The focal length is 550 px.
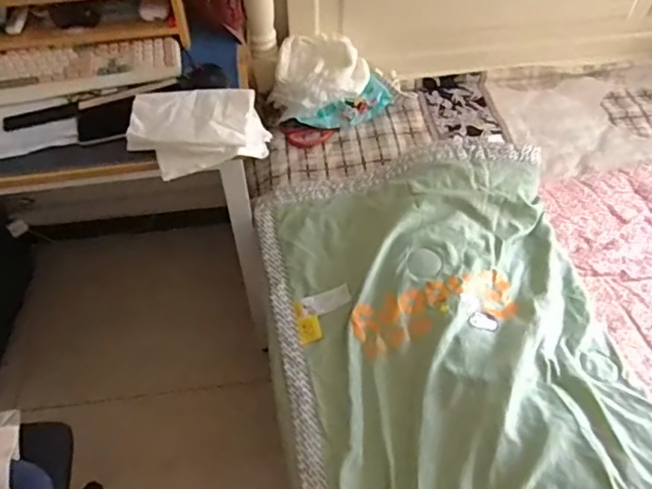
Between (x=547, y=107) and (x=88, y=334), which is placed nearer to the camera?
(x=547, y=107)

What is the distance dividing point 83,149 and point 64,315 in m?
0.84

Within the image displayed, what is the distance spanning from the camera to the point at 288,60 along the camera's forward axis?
3.832ft

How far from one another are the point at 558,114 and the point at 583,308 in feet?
1.82

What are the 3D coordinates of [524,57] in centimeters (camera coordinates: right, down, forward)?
(47.1, -44.3, 131.4)

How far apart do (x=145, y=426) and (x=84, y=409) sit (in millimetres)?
140

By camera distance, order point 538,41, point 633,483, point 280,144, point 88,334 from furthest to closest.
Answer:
point 88,334, point 538,41, point 280,144, point 633,483

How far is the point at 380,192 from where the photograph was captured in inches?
39.20

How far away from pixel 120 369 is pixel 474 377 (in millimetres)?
1167

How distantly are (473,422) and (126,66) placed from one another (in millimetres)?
822

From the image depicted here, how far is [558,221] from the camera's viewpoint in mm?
1045

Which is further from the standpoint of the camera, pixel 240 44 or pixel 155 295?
pixel 155 295

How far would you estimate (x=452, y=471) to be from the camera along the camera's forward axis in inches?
27.77

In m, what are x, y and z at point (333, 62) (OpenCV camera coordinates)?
(0.017, -0.399, 1.205)

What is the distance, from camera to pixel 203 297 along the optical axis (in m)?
1.74

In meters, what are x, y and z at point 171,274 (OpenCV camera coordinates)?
(-0.485, 0.095, 1.714)

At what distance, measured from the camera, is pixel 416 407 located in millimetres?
776

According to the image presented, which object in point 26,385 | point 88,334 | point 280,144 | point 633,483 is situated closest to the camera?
point 633,483

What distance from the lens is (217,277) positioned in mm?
1750

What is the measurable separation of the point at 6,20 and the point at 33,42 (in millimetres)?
58

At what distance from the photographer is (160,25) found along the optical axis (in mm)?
1001

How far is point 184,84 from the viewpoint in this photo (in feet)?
3.07

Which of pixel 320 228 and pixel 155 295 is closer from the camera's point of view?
pixel 320 228
